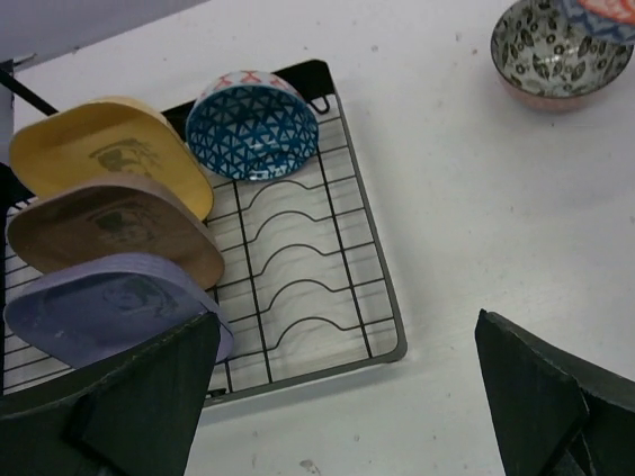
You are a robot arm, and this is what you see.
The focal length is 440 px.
Estimate the distance that separates the blue-white bowl at x=250, y=125 and the tan plate at x=114, y=231.
[A] 0.171 m
[B] 0.119 m
[A]
Can you tell how far the lavender plate at x=107, y=310 is from the camera?
[A] 0.350 m
[B] 0.249 m
[A]
Okay, the tan plate at x=114, y=231 versus the blue-white bowl: which one's closer to the camera?
[A] the blue-white bowl
[B] the tan plate
[B]
Do you know how wide the blue-white bowl is?
[A] 0.115 m
[B] 0.054 m
[C] 0.025 m
[D] 0.012 m
[A]
If I'm looking through this camera, how far away is the yellow plate at x=107, y=152?
[A] 0.194 m
[B] 0.787 m
[C] 1.587 m
[D] 0.390 m
[D]
